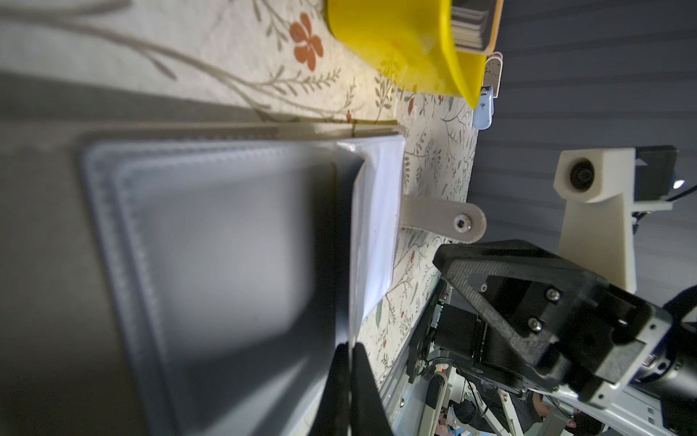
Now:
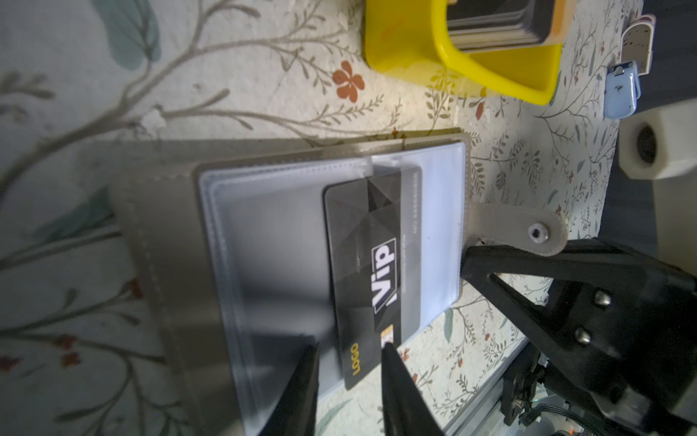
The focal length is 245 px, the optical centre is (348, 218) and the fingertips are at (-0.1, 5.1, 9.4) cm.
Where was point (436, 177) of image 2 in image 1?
[382, 169]
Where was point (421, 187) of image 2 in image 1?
[370, 178]
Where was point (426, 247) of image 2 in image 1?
[371, 240]
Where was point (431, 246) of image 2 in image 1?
[376, 238]
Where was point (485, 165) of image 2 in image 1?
[411, 159]
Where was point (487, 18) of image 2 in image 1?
[455, 10]
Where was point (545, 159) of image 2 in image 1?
[443, 157]
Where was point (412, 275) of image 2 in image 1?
[363, 269]
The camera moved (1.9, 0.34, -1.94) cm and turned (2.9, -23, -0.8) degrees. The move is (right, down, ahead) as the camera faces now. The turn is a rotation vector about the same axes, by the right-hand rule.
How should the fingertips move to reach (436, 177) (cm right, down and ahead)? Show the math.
Match in image 1: (382, 169)
Lens distortion: small
Corrected for the turn = (382, 169) rotated by (-2.9, 23, 0.8) degrees = (494, 177)
Parallax in x = 494 - 436 = 58 px
Pixels from centre = 494 - 348 = 146 px
Depth = (focal length * move right - pixels from centre * move ahead) / parallax = (245 * 1.9 - 146 * (-1.94)) / 58 = (465.5 - (-283.24)) / 58 = 748.74 / 58 = 12.9 cm
Right of the camera ≈ 4.6 cm
Down from the camera ≈ -2.0 cm
Offset = (right, down, depth) - fingertips = (4.6, -2.0, 12.9) - (-0.1, 5.1, 9.4) = (4.7, -7.1, 3.5) cm
Between the fingers? no
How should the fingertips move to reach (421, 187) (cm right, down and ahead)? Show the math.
Match in image 1: (370, 178)
Lens distortion: small
Corrected for the turn = (370, 178) rotated by (-2.9, 23, 0.8) degrees = (479, 188)
Parallax in x = 479 - 421 = 58 px
Pixels from centre = 479 - 348 = 131 px
Depth = (focal length * move right - pixels from centre * move ahead) / parallax = (245 * 1.9 - 131 * (-1.94)) / 58 = (465.5 - (-254.14)) / 58 = 719.64 / 58 = 12.4 cm
Right of the camera = (x - centre x) * depth / focal length = (421 - 348) * 12.4 / 245 = 3.7 cm
Down from the camera = (y - centre y) * depth / focal length = (187 - 218) * 12.4 / 245 = -1.6 cm
Offset = (right, down, depth) - fingertips = (3.7, -1.6, 12.4) - (-0.1, 5.1, 9.4) = (3.8, -6.7, 3.0) cm
Between the fingers? no
